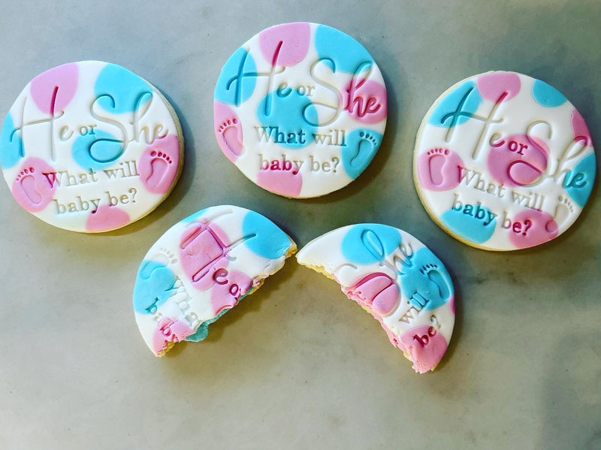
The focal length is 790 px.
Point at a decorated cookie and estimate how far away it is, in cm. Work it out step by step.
Pixel: (503, 162)
Opposite edges: (421, 126), (587, 197)
Span in pixels = sqrt((587 - 421)**2 + (197 - 126)**2) = 181 px
Physical span ~ 7.1 cm
Depth = focal length * physical span / span in pixels = 790 * 7.1 / 181 = 31.0 cm
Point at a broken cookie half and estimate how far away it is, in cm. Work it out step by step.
Pixel: (204, 273)
Opposite edges: (138, 327), (269, 220)
Span in pixels = sqrt((269 - 138)**2 + (327 - 220)**2) = 169 px
Physical span ~ 6.5 cm
Depth = focal length * physical span / span in pixels = 790 * 6.5 / 169 = 30.4 cm
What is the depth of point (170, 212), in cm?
32.2
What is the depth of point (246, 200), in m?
0.321
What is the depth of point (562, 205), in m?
0.309
